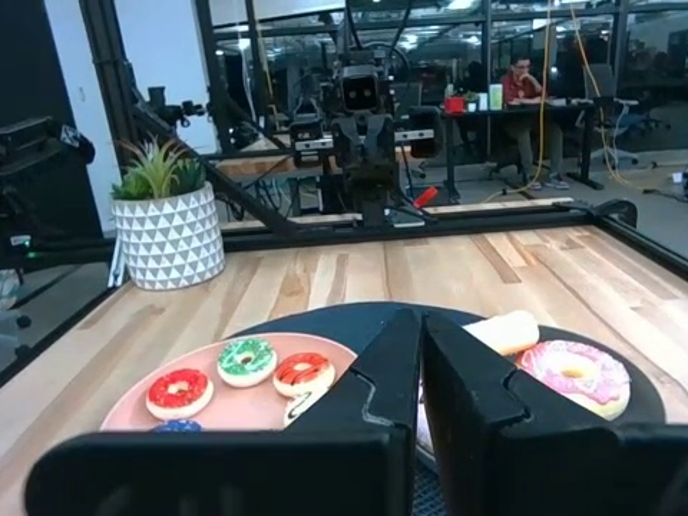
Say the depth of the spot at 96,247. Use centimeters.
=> Roughly 80.5 cm
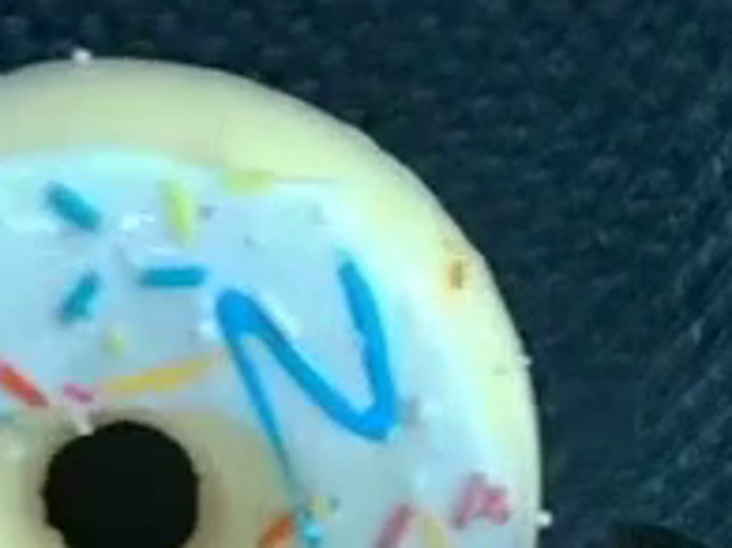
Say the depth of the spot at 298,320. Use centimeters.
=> Roughly 10.4 cm
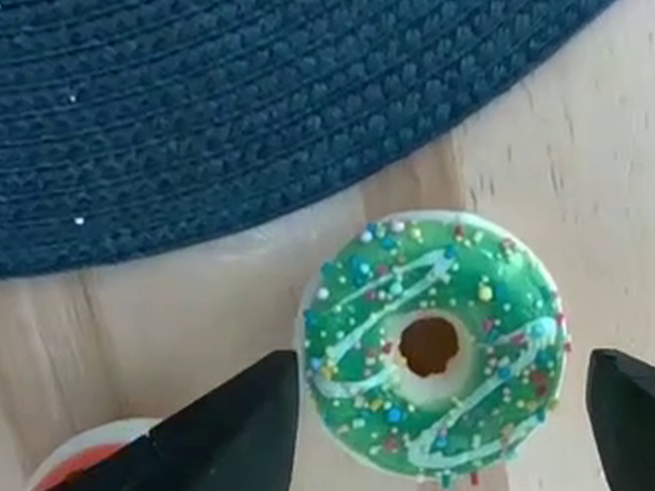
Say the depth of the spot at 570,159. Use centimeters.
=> Roughly 12.1 cm
